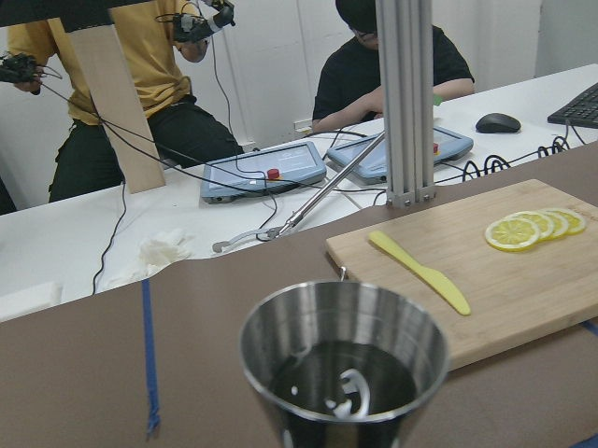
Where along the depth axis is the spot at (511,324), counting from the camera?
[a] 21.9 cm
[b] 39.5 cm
[b] 39.5 cm
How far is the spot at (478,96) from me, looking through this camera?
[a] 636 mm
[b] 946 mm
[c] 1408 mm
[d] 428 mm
[c] 1408 mm
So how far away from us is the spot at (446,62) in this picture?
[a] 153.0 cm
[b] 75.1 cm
[a] 153.0 cm
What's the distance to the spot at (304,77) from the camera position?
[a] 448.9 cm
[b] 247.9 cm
[b] 247.9 cm
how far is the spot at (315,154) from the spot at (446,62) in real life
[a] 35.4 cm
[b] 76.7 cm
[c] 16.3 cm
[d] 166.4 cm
[b] 76.7 cm
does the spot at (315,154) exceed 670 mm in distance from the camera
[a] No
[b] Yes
[b] Yes
